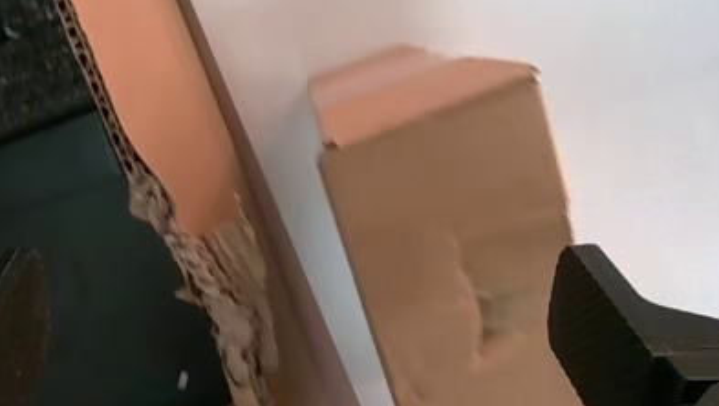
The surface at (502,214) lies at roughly 18.5 centimeters from the camera.
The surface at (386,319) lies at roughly 18.7 centimeters from the camera.
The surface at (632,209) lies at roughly 44.4 centimeters from the camera.
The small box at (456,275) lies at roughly 18.7 centimeters from the camera.
